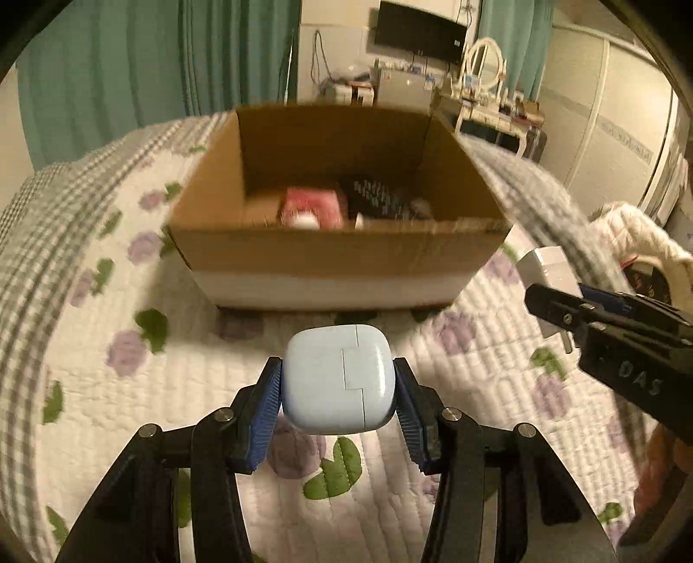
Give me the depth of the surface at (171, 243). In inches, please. 9.0
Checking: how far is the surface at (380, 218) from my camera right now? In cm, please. 23.0
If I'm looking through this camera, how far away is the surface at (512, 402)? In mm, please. 172
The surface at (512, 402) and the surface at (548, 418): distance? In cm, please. 4.4
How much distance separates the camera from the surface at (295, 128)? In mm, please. 243
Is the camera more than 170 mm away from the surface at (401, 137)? Yes.
